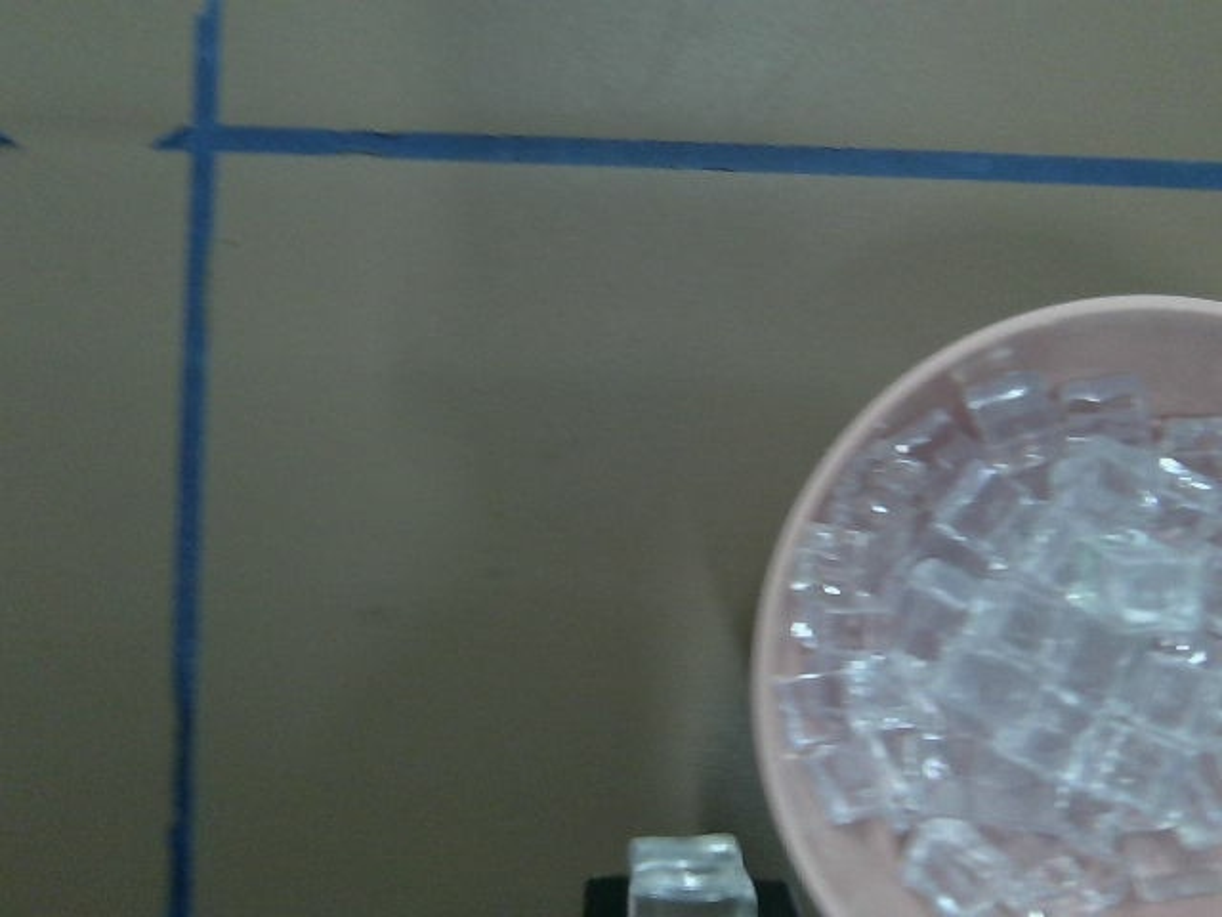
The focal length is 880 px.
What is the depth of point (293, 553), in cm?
32.8
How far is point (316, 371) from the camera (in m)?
0.327
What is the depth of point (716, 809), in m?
0.322
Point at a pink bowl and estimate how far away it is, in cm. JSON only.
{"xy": [1165, 339], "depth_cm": 23.8}
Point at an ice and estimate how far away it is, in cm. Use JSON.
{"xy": [684, 877], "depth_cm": 14.7}
